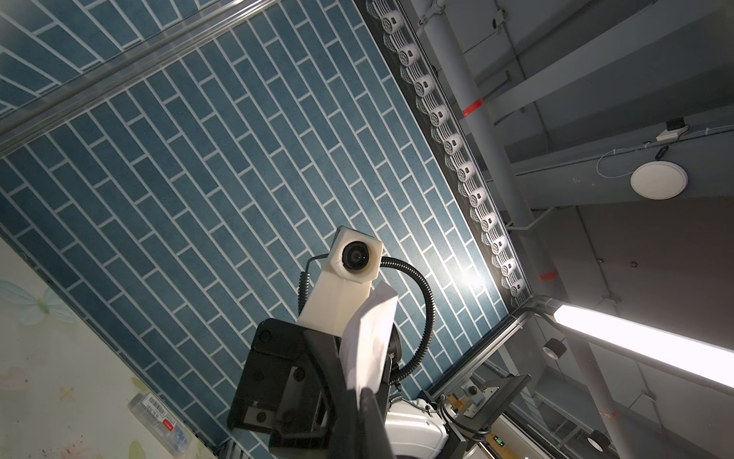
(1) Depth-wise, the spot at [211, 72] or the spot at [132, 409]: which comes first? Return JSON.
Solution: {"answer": "spot at [132, 409]"}
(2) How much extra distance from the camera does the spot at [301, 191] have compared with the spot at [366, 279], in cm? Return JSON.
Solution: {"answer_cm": 44.8}
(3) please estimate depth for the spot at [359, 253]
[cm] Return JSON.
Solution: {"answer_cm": 17.2}
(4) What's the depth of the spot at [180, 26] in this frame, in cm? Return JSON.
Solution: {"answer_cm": 51.3}
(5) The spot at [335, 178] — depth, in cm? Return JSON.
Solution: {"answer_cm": 63.9}
